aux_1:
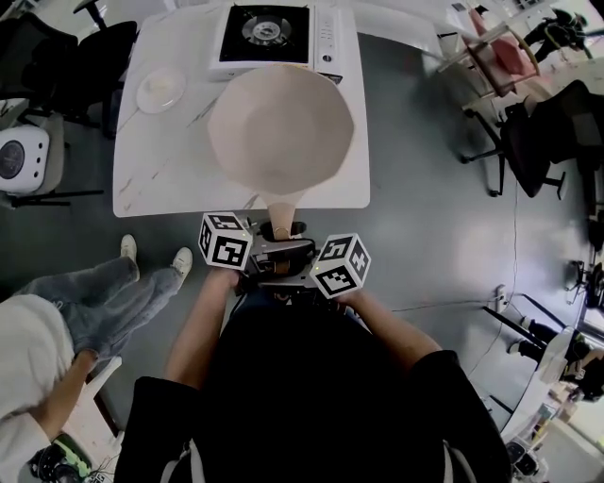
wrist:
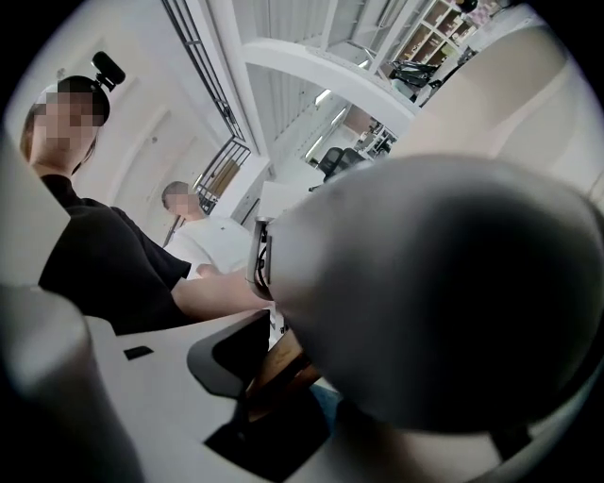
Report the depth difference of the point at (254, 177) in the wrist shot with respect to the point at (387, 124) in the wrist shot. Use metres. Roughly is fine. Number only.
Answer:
2.1
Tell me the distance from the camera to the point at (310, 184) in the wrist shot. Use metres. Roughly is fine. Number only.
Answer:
4.4
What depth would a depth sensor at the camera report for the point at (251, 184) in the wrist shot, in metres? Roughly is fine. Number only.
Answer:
2.9
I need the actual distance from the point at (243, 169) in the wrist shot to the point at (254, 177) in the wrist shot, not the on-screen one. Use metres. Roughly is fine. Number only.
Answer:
0.3
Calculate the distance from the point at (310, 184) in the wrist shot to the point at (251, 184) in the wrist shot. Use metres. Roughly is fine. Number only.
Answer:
2.0
